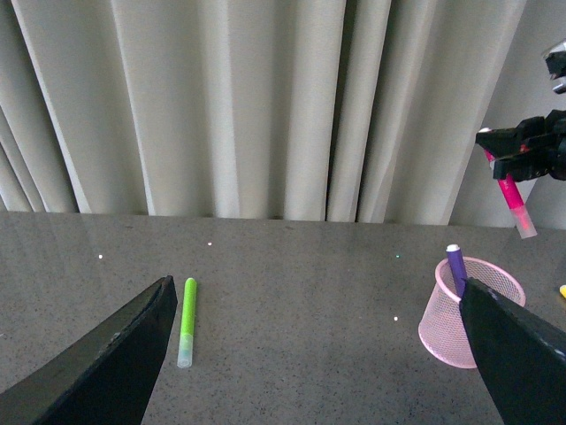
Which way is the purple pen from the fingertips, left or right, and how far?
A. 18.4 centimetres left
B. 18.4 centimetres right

B

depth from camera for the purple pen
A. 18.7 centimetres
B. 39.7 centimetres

B

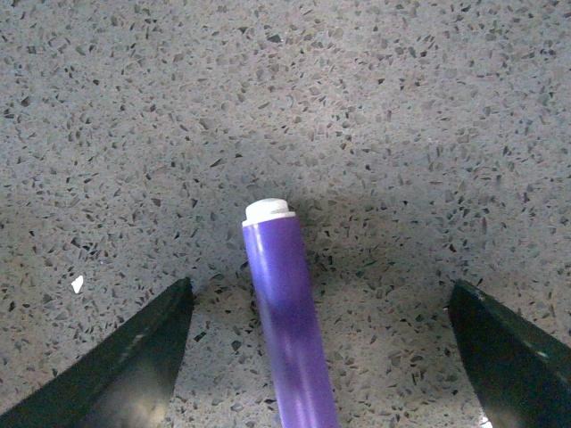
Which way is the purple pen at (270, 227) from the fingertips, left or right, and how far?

1.3 centimetres left

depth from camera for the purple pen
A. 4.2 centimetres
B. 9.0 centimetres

B

